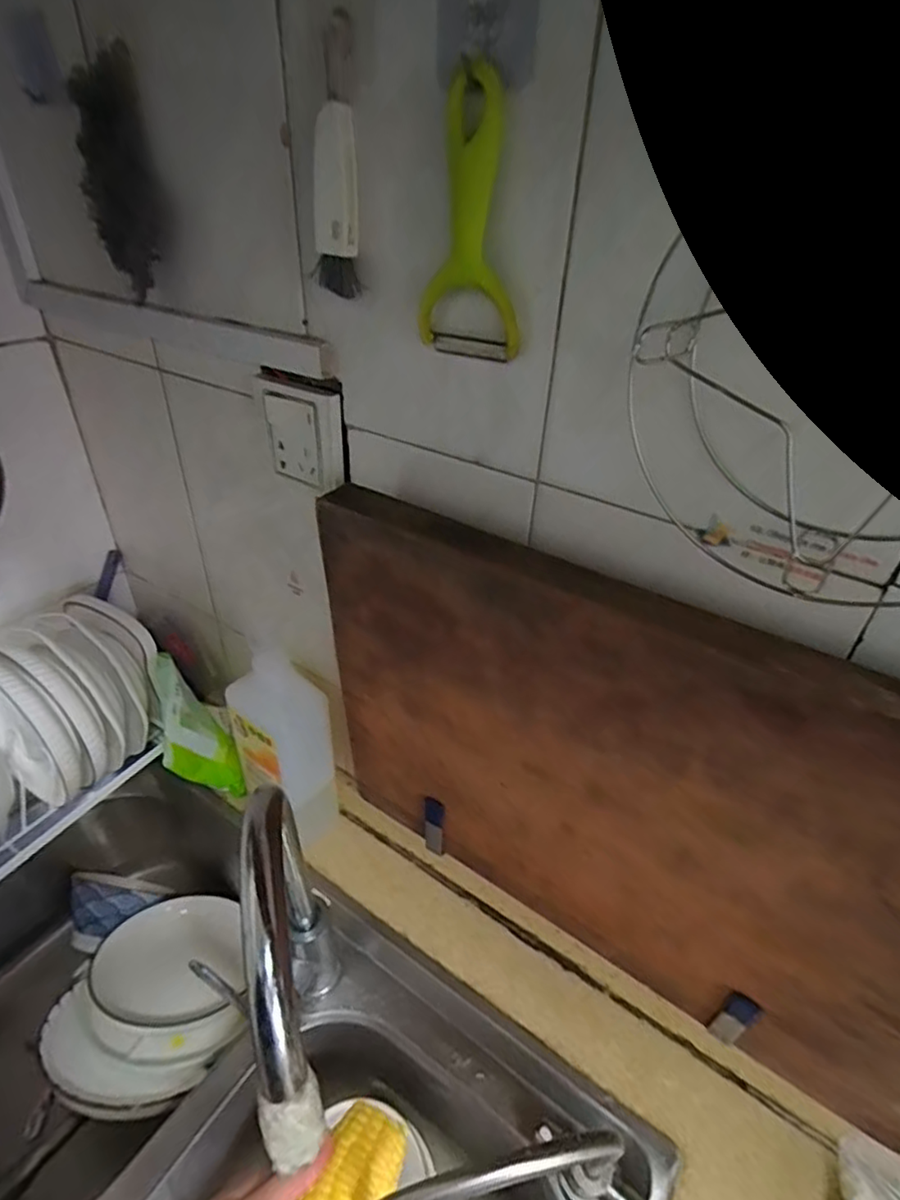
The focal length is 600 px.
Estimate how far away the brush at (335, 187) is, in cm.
36.9
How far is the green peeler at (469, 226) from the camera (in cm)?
33.6
